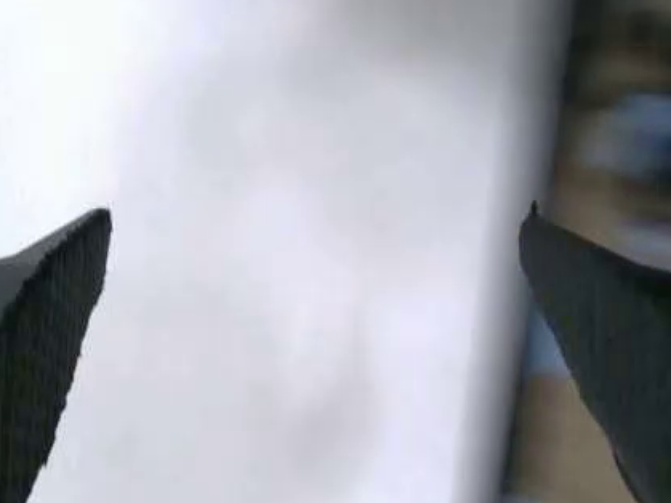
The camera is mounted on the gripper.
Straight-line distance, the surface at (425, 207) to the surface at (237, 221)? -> 125 millimeters
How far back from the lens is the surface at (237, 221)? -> Its depth is about 230 millimeters.
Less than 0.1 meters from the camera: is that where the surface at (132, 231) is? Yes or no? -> No
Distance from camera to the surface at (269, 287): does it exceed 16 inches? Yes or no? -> No
